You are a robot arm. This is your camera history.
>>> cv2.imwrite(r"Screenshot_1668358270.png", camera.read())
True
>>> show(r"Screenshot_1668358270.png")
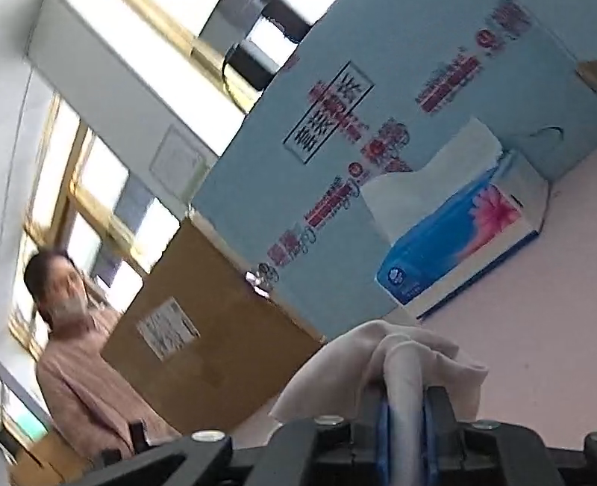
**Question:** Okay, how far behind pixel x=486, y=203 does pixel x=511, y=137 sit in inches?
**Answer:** About 2.7 in

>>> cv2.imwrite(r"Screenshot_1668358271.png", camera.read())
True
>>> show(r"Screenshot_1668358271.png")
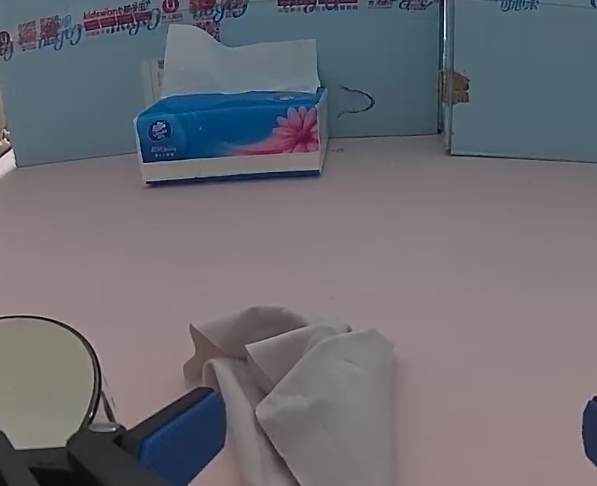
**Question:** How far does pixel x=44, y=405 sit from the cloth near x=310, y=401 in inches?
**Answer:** About 4.0 in

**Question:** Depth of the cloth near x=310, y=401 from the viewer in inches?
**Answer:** About 7.6 in

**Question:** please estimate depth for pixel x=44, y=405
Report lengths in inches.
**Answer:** About 7.5 in

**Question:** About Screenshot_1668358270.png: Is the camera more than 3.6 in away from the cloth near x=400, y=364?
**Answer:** Yes

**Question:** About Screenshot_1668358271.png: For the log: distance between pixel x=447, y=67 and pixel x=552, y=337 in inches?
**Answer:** About 10.9 in

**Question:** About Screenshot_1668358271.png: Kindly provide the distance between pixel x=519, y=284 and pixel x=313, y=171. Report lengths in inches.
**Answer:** About 8.3 in

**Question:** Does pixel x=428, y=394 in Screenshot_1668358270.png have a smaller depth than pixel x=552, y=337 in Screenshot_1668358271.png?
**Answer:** Yes

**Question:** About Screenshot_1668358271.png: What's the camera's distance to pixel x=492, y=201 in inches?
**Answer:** About 15.3 in

